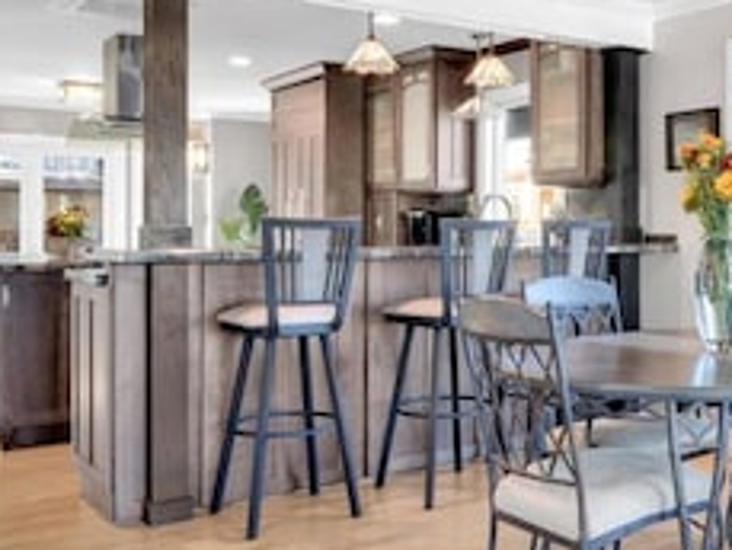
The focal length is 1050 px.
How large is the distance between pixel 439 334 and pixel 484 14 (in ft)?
5.17

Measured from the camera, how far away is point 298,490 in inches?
183

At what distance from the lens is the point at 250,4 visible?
20.3 feet

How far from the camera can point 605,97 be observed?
5.43 meters

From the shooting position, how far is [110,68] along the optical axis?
21.8ft

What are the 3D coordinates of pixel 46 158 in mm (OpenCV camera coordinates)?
(-2868, -1107, 10880)

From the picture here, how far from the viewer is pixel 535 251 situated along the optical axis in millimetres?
4960

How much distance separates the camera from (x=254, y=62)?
824 cm

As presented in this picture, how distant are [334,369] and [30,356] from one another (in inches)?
81.7

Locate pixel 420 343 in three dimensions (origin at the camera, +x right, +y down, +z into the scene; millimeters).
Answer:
(263, 310, 4852)

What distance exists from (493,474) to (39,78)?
7724 millimetres

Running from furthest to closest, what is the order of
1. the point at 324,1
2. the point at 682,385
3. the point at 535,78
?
the point at 535,78 > the point at 324,1 > the point at 682,385

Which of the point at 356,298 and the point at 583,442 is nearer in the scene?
the point at 583,442

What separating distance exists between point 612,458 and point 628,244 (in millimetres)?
2741

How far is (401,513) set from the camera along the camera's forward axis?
4196 mm

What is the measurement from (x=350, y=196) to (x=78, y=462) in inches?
143

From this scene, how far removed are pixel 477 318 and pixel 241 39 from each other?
5.04 m

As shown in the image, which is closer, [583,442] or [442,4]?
[583,442]

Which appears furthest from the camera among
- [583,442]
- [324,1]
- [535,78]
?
[535,78]

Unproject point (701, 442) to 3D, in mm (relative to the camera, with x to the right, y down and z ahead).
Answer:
(969, 492, 2931)

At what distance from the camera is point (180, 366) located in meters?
4.30

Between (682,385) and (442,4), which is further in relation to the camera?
(442,4)

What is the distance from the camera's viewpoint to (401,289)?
4.88 metres
